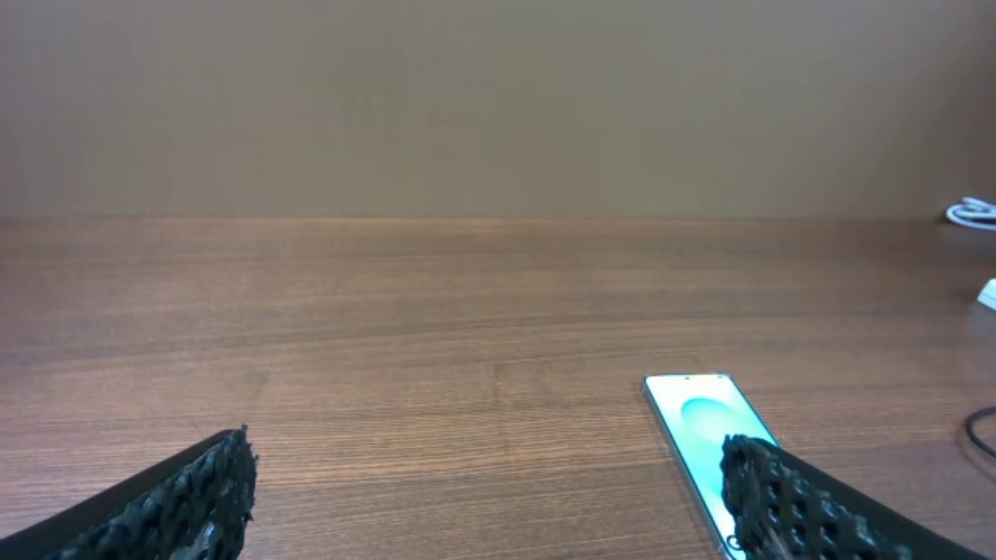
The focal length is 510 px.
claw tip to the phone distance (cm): 30.0
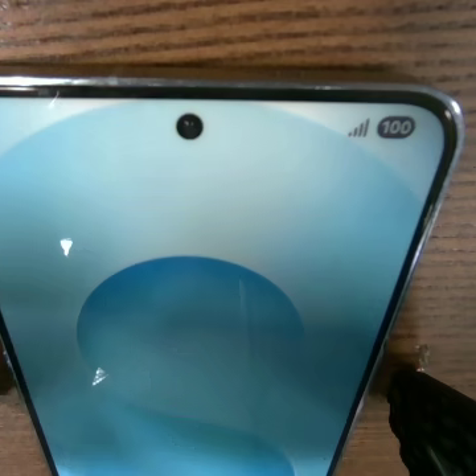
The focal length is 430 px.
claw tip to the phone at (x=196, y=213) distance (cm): 4.8
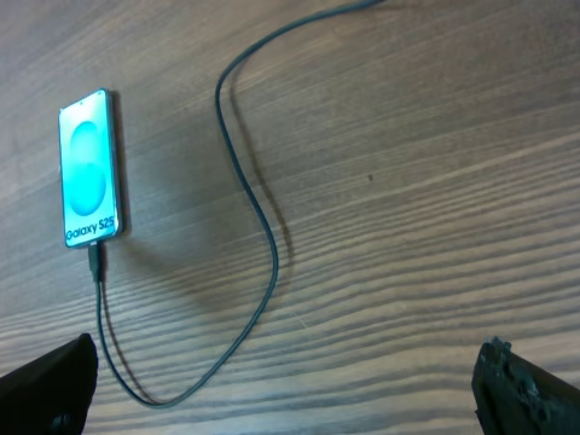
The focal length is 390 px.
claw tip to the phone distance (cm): 35.8
